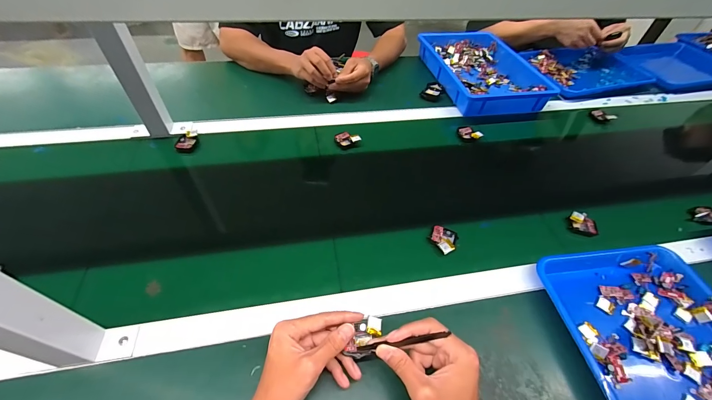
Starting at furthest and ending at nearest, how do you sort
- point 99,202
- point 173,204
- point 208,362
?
1. point 173,204
2. point 99,202
3. point 208,362

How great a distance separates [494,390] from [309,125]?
1.891ft

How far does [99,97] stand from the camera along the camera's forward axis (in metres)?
0.803

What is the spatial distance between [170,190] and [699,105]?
2.032m

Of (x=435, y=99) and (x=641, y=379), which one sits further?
(x=435, y=99)

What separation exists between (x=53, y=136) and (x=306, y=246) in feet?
1.986

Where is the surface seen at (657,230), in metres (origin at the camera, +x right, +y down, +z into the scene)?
(0.619, 0.063, 0.620)

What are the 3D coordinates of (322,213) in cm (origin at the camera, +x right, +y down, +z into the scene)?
(-8.3, 3.2, 73.6)

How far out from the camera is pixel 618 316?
434 mm

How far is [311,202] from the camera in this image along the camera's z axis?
73.5cm

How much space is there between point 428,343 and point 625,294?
346mm

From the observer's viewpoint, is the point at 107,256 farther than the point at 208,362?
Yes

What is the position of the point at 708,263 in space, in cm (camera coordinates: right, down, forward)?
(58.4, 10.5, 50.0)

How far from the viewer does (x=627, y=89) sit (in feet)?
2.771

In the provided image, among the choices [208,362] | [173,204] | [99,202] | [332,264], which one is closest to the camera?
[208,362]

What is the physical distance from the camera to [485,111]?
2.376 feet

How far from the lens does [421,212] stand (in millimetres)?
641

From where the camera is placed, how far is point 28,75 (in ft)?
2.450

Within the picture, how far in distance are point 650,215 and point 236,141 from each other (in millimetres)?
906

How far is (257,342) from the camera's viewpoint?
15.47 inches

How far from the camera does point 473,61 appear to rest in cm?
89.7

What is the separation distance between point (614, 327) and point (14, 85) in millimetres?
1319
